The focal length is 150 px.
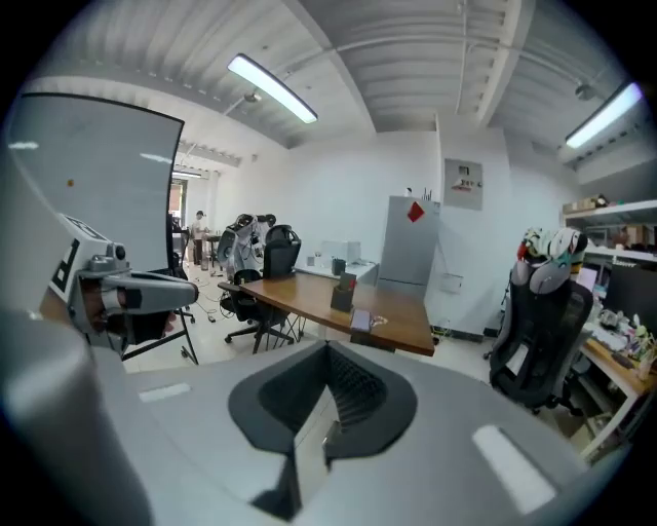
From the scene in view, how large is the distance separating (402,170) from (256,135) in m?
2.522

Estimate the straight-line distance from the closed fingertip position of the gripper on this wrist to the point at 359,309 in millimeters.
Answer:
643

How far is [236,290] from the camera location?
1.014 m

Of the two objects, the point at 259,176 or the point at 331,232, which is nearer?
the point at 331,232

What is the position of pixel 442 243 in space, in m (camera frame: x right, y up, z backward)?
(1.345, 0.230, -1.600)

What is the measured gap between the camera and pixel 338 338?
5.144 feet

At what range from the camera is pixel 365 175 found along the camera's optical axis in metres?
2.055

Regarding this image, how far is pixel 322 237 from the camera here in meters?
2.438

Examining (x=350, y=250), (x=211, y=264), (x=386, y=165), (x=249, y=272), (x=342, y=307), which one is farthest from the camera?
(x=211, y=264)

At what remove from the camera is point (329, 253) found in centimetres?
151.1

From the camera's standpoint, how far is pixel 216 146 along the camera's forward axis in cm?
238.6

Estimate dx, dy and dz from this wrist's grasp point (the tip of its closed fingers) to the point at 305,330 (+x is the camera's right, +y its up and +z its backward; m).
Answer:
(-0.269, -0.700, -1.543)

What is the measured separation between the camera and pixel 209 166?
124.76 inches

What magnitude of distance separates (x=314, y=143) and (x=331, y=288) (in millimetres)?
2662

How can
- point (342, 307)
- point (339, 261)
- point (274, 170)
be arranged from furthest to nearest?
point (274, 170) → point (339, 261) → point (342, 307)

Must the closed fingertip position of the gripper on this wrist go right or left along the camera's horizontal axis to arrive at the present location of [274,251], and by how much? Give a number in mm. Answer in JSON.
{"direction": "left", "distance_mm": 377}

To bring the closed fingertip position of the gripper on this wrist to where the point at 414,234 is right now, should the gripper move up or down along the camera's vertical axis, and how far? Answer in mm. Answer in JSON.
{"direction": "up", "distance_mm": 334}

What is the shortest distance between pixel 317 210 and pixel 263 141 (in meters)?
1.890

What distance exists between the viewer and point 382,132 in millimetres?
1867

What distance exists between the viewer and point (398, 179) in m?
1.879

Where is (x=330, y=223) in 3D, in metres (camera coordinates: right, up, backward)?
(0.002, 0.621, -2.365)

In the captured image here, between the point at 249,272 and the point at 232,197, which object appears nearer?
the point at 249,272

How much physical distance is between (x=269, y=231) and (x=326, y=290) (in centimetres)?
58.3

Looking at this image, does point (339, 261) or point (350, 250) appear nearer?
point (339, 261)

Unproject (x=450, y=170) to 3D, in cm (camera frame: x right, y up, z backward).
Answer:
(145.8, 113.3, -143.0)

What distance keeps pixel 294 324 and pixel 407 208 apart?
171.4 cm

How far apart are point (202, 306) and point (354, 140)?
3.298 m
